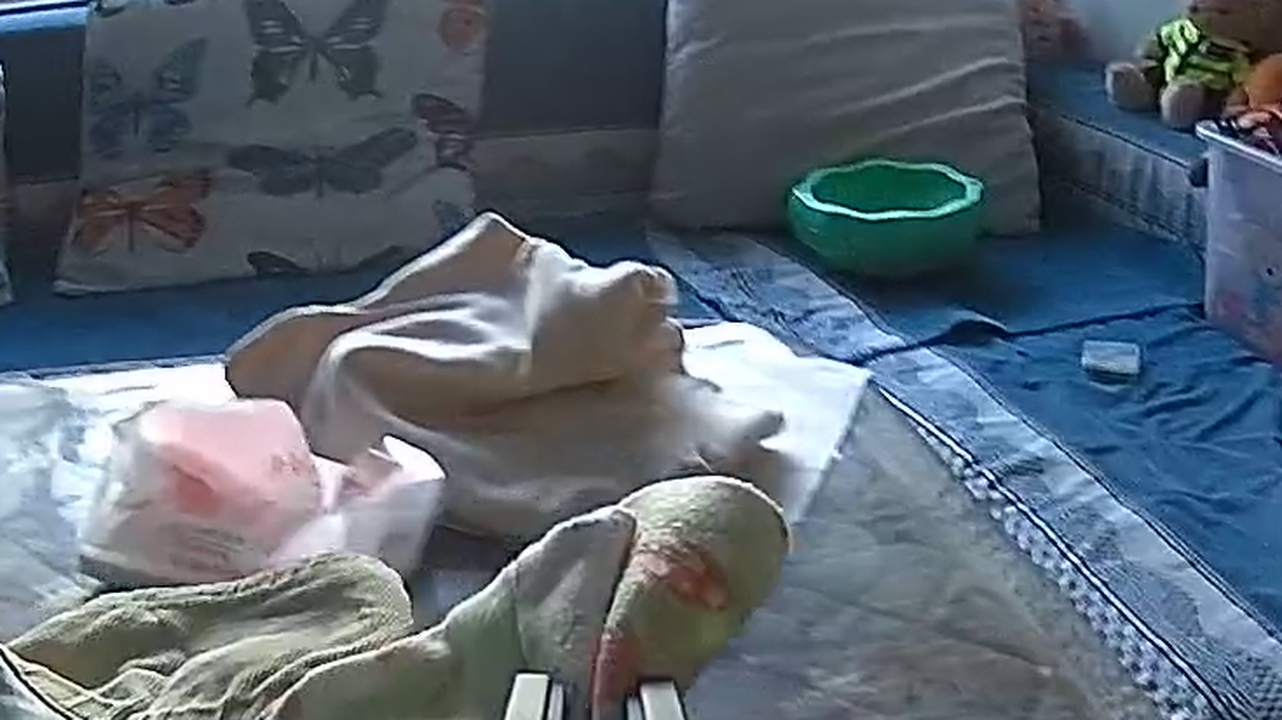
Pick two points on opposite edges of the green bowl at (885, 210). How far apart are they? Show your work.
Physical span ≈ 26.7 cm
Edges: (785, 219), (982, 219)
Span in pixels = 982 − 785 = 197 px
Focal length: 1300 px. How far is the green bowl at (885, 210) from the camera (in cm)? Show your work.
Distance from the camera = focal length × physical span ÷ span in pixels = 1300 × 26.7 ÷ 197 = 176.2 cm
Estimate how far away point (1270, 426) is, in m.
1.25
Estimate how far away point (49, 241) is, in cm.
182.1
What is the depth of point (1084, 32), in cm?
219.8
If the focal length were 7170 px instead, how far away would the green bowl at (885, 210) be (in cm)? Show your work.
Distance from the camera = focal length × physical span ÷ span in pixels = 7170 × 26.7 ÷ 197 = 971.8 cm
